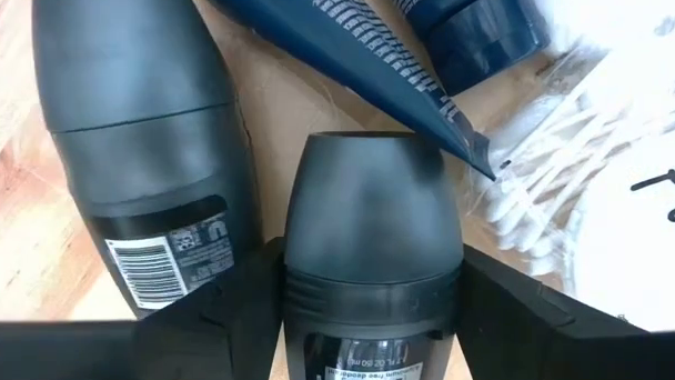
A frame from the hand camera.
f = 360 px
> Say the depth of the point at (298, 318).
3.2 in
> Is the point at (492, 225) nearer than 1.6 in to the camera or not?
no
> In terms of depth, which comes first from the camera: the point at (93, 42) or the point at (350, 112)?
the point at (93, 42)
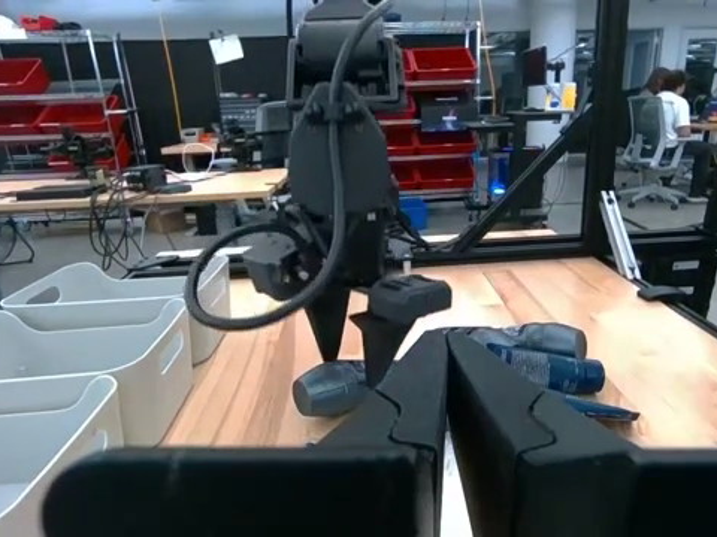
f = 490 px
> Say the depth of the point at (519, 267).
28.7 in
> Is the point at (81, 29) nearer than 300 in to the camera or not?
yes
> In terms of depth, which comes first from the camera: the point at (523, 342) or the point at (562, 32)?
the point at (523, 342)
